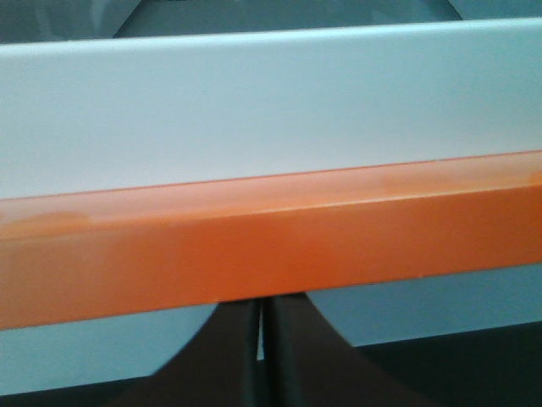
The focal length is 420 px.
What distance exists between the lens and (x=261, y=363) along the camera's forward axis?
12.1 centimetres

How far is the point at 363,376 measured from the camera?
6.5 centimetres

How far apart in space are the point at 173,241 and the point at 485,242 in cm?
7.0

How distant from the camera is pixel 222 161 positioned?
11.7 centimetres

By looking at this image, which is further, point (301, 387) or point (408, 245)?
point (408, 245)

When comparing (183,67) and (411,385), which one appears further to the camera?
(411,385)

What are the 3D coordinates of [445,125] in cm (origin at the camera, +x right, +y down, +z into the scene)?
(5.3, -1.7, 12.0)

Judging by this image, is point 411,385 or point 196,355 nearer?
point 196,355

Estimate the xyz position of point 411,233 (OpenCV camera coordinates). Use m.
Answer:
(0.033, 0.011, 0.094)

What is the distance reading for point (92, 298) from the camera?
0.089m

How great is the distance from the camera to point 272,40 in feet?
0.349

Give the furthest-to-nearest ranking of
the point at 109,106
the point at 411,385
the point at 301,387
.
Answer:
the point at 411,385 > the point at 109,106 > the point at 301,387

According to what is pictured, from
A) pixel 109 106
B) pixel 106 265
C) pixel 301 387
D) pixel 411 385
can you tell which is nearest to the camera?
pixel 301 387

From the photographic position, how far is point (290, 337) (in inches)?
3.09

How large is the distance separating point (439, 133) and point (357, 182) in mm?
34

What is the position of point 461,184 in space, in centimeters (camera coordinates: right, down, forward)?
(4.7, 0.0, 9.8)

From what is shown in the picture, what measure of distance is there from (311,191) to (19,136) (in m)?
0.075

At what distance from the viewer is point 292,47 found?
0.108m

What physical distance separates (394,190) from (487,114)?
4.7 centimetres

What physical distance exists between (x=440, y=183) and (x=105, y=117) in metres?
0.085

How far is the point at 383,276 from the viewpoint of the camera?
0.312 feet

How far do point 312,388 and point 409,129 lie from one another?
0.082 metres

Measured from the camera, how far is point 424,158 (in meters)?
0.123
